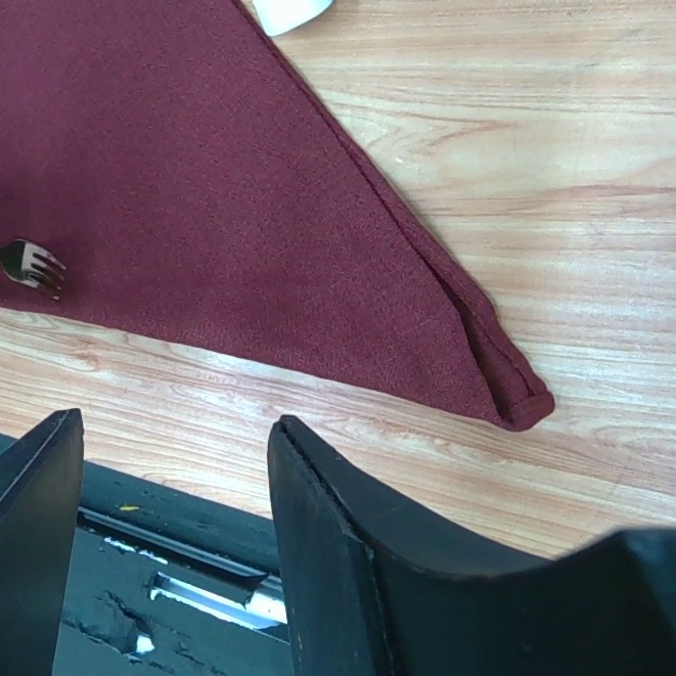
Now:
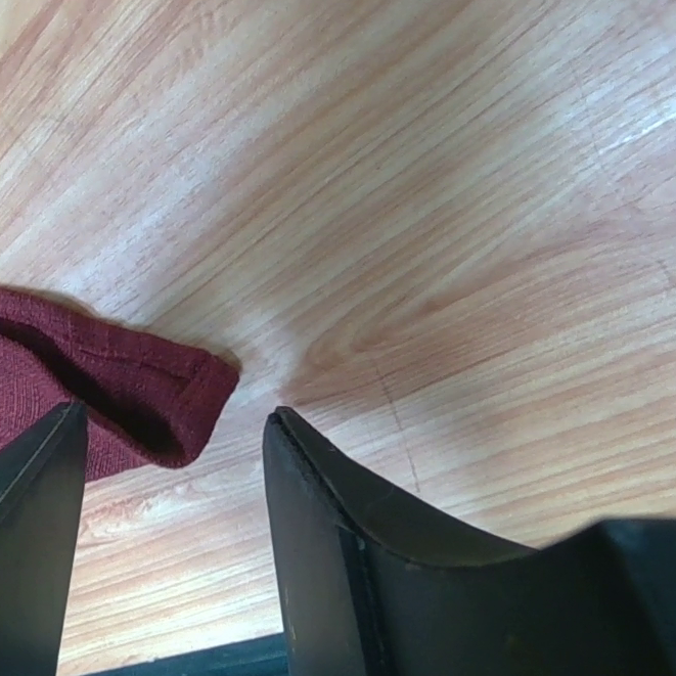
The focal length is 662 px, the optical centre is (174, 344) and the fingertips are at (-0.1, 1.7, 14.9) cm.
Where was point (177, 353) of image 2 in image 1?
[534, 377]
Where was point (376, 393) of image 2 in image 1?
[614, 473]
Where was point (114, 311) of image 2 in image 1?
[513, 331]
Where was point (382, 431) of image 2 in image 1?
[596, 493]
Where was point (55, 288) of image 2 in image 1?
[493, 295]
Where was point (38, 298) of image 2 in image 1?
[483, 293]
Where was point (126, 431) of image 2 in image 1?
[491, 393]
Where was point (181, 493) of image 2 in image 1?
[436, 444]
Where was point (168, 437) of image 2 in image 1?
[506, 411]
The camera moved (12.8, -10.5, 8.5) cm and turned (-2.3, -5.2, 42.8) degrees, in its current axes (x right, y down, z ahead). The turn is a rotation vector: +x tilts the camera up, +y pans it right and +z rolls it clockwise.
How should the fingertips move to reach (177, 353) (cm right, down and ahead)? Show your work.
Match in image 1: (534, 377)
Lens distortion: small
Corrected for the turn = (534, 377) rotated by (2.3, 5.2, -42.8) degrees = (524, 63)
Shift in x = 524 - 177 = 347 px
Pixels from centre = 524 - 174 = 350 px
Depth = (focal length × move right - pixels from centre × move ahead) / shift = (662 × 12.8 - 350 × 8.5) / 347 = (8473.6 - 2975) / 347 = 5498.6 / 347 = 15.8 cm
Right of the camera = (x - centre x) × depth / focal length = (177 - 174) × 15.8 / 662 = 0.1 cm
Down from the camera = (y - centre y) × depth / focal length = (353 - 344) × 15.8 / 662 = 0.2 cm
From the fingertips = (right, down, depth) - fingertips = (0.1, 0.2, 15.8) - (-0.1, 1.7, 14.9) = (0.2, -1.5, 0.9) cm
If I closed now, would that point be between the fingertips? no
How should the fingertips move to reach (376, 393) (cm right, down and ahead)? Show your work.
Match in image 1: (614, 473)
Lens distortion: small
Corrected for the turn = (614, 473) rotated by (2.3, 5.2, -42.8) degrees = (661, 77)
Shift in y = 77 - 393 = -316 px
Pixels from centre = 77 - 344 = -267 px
Depth = (focal length × move down - pixels from centre × move ahead) / shift = (662 × (-10.5) - (-267) × 8.5) / (-316) = (-6951 - (-2269.5)) / (-316) = -4681.5 / (-316) = 14.8 cm
Right of the camera = (x - centre x) × depth / focal length = (376 - 174) × 14.8 / 662 = 4.5 cm
Down from the camera = (y - centre y) × depth / focal length = (393 - 344) × 14.8 / 662 = 1.1 cm
From the fingertips = (right, down, depth) - fingertips = (4.5, 1.1, 14.8) - (-0.1, 1.7, 14.9) = (4.6, -0.6, -0.1) cm
If I closed now, would that point be between the fingertips? maybe
